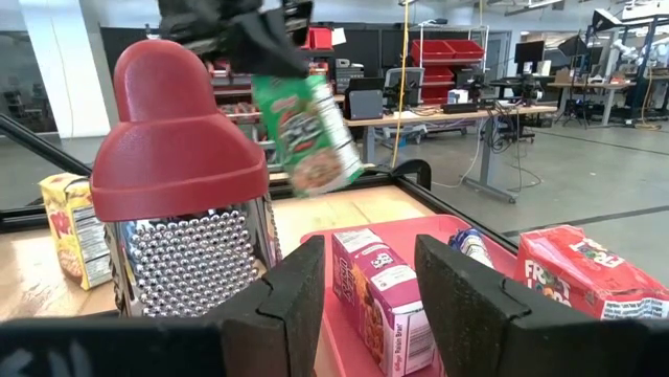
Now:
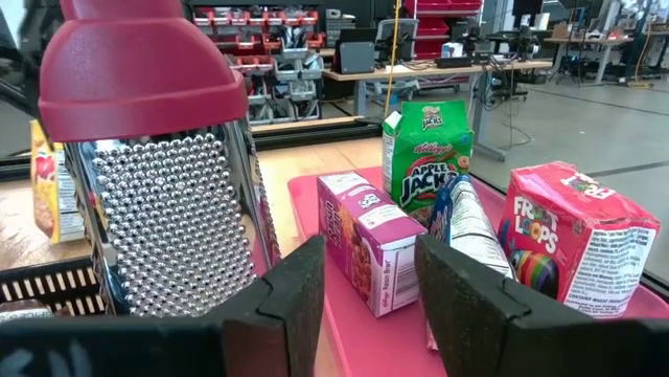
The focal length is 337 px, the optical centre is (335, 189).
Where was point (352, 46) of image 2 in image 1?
[361, 94]
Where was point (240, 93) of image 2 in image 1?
[263, 173]
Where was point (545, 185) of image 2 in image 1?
[554, 251]
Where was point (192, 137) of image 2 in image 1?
[220, 214]
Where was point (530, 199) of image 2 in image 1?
[540, 264]
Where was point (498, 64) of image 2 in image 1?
[503, 109]
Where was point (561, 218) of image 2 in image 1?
[573, 286]
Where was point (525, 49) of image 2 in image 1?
[529, 95]
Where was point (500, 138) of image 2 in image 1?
[509, 180]
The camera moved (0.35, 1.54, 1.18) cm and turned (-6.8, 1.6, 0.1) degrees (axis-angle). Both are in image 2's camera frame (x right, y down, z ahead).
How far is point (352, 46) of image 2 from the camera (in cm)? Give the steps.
Match in image 1: (361, 94)
Lens distortion: small
Corrected for the turn = (361, 94) rotated by (6.8, -1.6, -0.1) degrees = (352, 49)
Disparity in y = 49 - 46 = 3 px, too small to triangulate
Estimated depth ~ 210.5 cm
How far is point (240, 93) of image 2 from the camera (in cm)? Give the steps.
Match in image 1: (263, 173)
Lens distortion: small
Corrected for the turn = (263, 173) rotated by (6.8, -1.6, -0.1) degrees = (252, 132)
Disparity in y = 132 - 93 = 39 px
Pixels from centre = 132 - 189 = -57 px
Depth = (focal length * move down - pixels from centre * move ahead) / disparity = (337 * 1.54 - (-57) * 1.18) / 39 = (518.98 - (-67.26)) / 39 = 586.24 / 39 = 15.0 cm
